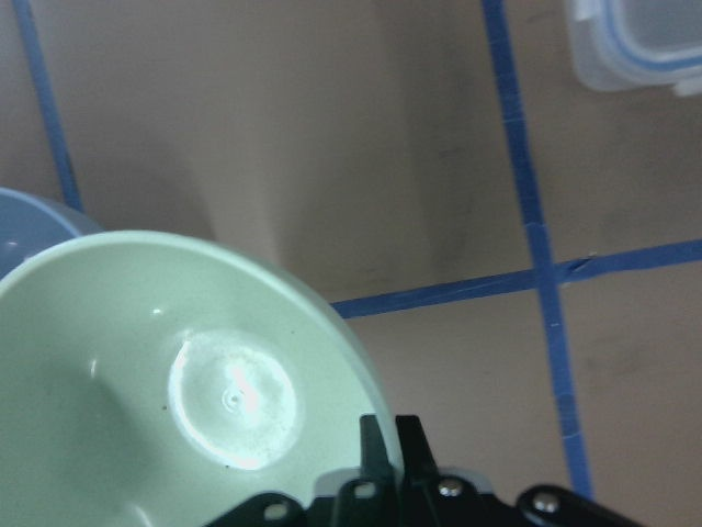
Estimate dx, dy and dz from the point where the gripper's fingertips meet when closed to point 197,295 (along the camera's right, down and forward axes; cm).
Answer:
(-6.5, -4.6, 1.6)

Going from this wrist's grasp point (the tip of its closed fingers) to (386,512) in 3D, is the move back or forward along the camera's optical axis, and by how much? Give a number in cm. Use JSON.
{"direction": "back", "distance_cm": 5.3}

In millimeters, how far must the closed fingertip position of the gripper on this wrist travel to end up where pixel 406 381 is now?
111

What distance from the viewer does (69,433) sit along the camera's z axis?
0.183 m

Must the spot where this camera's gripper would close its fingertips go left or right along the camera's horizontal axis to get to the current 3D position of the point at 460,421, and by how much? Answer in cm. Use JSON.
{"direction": "right", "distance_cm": 4.4}

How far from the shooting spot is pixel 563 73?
0.233 meters

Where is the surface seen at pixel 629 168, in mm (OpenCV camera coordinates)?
(127, -44, 234)

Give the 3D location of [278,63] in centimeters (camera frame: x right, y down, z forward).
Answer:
(-3.8, -10.0, 25.6)

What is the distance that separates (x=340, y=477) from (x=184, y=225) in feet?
0.626

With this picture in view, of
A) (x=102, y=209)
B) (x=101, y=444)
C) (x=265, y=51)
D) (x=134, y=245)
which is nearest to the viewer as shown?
(x=134, y=245)

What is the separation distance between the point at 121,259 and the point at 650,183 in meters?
0.224

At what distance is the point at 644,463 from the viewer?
0.832 ft

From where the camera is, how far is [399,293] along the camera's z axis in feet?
0.862

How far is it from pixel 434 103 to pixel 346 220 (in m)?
0.071

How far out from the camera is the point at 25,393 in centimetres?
17.0

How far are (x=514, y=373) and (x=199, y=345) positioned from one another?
156 millimetres

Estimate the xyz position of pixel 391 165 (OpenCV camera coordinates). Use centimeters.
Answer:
(1.9, -4.9, 25.3)

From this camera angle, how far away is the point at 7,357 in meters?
0.162

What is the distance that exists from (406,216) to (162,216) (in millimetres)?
133

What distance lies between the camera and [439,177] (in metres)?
0.250

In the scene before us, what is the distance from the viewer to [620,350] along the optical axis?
0.811 ft

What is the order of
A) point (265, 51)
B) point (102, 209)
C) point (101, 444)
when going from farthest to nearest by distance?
point (102, 209) > point (265, 51) > point (101, 444)

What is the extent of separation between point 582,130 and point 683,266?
79 mm

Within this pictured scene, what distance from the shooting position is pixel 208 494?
0.652 ft

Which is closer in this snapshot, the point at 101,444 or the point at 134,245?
the point at 134,245

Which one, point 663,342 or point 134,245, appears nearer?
point 134,245

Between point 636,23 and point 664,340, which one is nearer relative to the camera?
point 636,23
